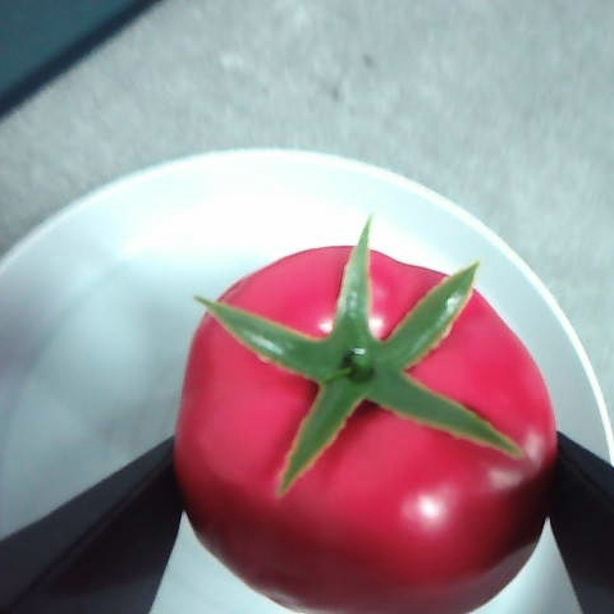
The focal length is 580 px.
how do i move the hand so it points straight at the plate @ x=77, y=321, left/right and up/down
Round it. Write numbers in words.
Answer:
nine centimetres to the left, then one centimetre up
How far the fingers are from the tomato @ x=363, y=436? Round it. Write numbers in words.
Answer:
three centimetres
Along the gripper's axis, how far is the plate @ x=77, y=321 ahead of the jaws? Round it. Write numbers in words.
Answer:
five centimetres
